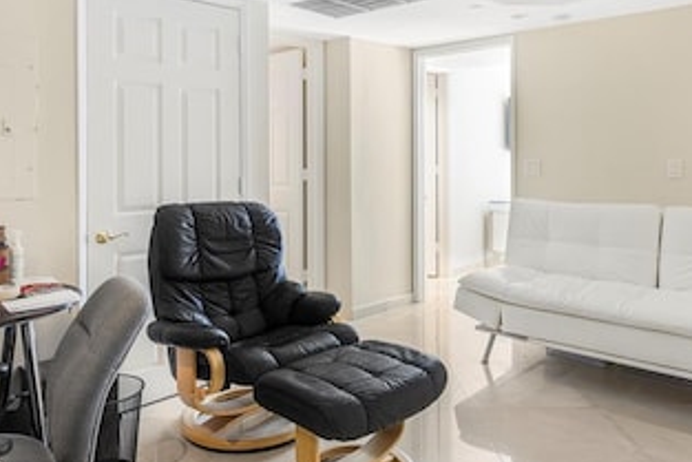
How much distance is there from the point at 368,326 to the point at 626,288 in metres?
2.01

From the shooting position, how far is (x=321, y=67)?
496 cm

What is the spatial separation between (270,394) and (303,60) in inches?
128

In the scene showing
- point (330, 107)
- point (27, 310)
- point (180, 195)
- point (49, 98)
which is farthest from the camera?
point (330, 107)

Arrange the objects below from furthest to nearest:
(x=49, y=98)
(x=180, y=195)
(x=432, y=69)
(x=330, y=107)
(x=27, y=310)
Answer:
(x=432, y=69) → (x=330, y=107) → (x=180, y=195) → (x=49, y=98) → (x=27, y=310)

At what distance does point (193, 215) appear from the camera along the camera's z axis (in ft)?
10.6

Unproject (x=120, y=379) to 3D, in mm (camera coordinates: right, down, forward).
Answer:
(-973, 622, 2809)

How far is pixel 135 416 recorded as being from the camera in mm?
2743

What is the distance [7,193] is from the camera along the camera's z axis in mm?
2866

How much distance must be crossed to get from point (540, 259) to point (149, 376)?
2.53 m

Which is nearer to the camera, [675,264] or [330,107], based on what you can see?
[675,264]

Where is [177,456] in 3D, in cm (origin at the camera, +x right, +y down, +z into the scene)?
(-74, 98, 291)

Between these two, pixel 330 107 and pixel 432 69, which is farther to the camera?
pixel 432 69

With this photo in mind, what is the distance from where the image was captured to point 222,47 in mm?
3629

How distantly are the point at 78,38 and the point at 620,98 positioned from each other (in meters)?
3.42

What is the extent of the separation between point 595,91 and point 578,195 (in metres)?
0.76

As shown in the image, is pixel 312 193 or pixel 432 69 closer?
pixel 312 193

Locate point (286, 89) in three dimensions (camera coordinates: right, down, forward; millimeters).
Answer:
(-501, -1218, 5111)

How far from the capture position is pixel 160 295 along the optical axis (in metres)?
3.06

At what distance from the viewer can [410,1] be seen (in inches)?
144

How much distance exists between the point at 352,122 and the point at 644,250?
2326 millimetres

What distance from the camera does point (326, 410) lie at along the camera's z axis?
225 cm

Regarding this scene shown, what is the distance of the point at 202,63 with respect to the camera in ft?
11.6
